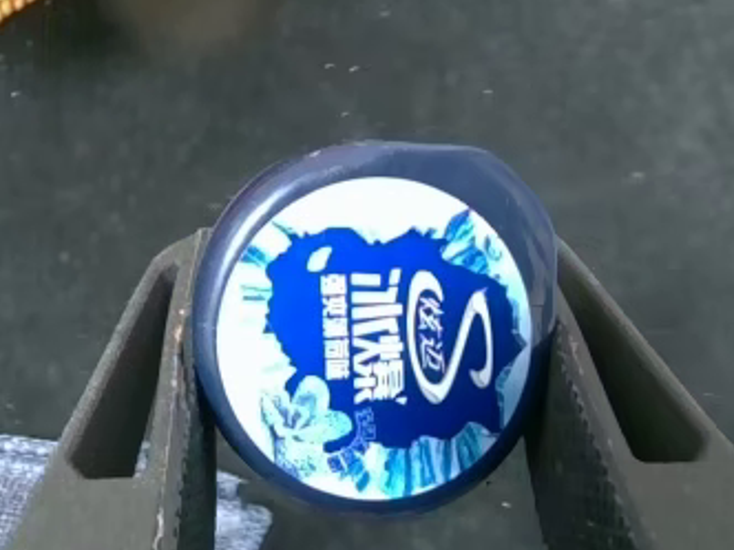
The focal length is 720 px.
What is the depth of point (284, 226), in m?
0.088
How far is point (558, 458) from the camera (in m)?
0.089
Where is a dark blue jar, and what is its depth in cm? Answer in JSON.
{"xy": [376, 301], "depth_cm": 8.8}
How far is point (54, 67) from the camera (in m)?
0.172
